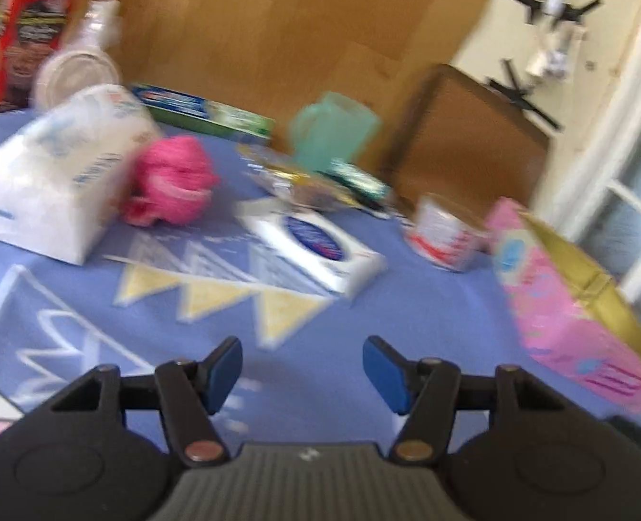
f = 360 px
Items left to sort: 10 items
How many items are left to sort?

10 items

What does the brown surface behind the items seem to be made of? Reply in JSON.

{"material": "wood"}

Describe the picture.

A black two-fingered gripper is over a blue cloth with a pennant design, on which sit various packages, a bright pink bundle, a can and a pink box.

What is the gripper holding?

The gripper isn't holding anything.

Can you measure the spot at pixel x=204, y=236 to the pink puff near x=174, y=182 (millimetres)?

48 millimeters

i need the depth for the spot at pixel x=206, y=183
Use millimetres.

227 millimeters

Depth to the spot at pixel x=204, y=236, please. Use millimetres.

245 millimeters

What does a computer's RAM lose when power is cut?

Its stored data

